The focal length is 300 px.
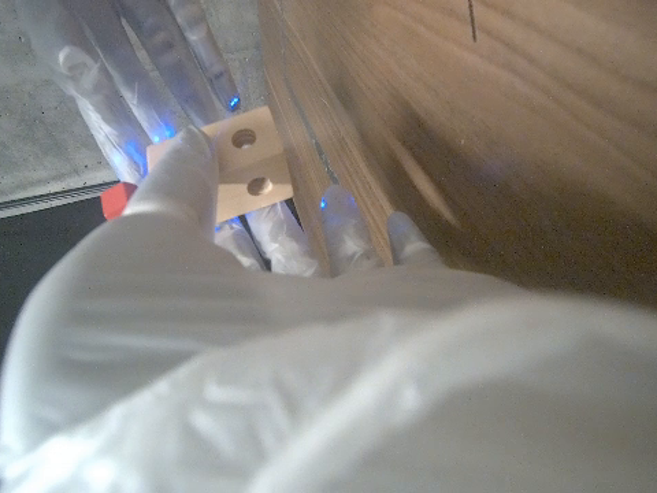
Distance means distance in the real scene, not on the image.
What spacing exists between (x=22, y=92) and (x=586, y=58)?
0.86 metres

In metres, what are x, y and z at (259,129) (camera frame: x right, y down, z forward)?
(-0.030, -0.046, 0.128)

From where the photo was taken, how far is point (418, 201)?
0.680 ft

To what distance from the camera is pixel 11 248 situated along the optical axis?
0.62m

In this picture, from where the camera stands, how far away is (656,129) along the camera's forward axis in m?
0.09

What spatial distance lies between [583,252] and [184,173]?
0.447 feet

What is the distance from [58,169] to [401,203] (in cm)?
85.5

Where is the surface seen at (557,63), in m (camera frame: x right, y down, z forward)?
(0.075, -0.056, 0.110)

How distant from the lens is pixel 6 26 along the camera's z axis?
0.49 metres

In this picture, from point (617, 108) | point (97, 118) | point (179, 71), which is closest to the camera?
point (617, 108)

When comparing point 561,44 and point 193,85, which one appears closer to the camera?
point 561,44

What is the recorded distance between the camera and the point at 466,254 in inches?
6.82

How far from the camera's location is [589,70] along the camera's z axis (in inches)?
4.02

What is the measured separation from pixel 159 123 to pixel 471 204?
199 mm

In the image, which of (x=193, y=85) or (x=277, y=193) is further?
(x=193, y=85)

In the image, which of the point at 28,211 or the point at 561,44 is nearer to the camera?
the point at 561,44

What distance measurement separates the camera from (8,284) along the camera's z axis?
1.854 ft

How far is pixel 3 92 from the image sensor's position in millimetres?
548

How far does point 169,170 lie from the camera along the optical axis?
0.09m

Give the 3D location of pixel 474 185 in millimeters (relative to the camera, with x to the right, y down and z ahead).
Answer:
(71, -27, 157)

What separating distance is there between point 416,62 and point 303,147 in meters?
0.33

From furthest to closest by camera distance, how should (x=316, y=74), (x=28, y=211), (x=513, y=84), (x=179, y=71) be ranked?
(x=28, y=211)
(x=316, y=74)
(x=179, y=71)
(x=513, y=84)
